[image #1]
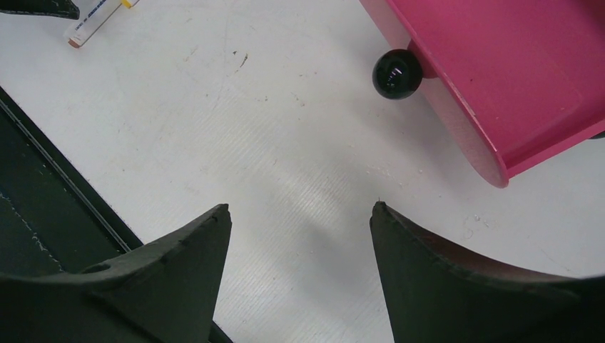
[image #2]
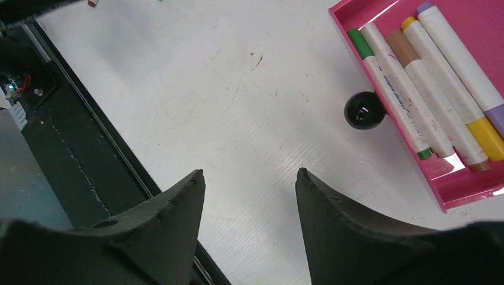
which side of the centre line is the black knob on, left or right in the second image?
Right
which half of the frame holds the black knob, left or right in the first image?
Right
